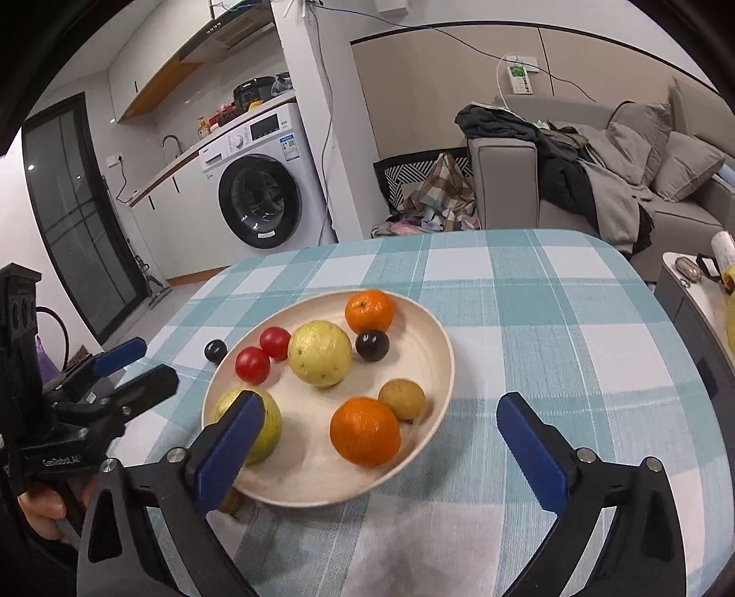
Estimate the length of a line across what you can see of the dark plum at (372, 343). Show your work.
Real size ≈ 2.5 cm
Edges: (372, 329), (372, 362)
Size in the image = 362 − 329 = 33 px
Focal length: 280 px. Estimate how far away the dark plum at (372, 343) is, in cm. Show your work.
Distance from the camera = focal length × real size ÷ size in the image = 280 × 2.5 ÷ 33 = 21.2 cm
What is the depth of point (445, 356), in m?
0.186
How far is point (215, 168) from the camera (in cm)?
111.0
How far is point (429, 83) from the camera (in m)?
1.147
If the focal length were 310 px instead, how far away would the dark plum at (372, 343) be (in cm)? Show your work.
Distance from the camera = focal length × real size ÷ size in the image = 310 × 2.5 ÷ 33 = 23.5 cm
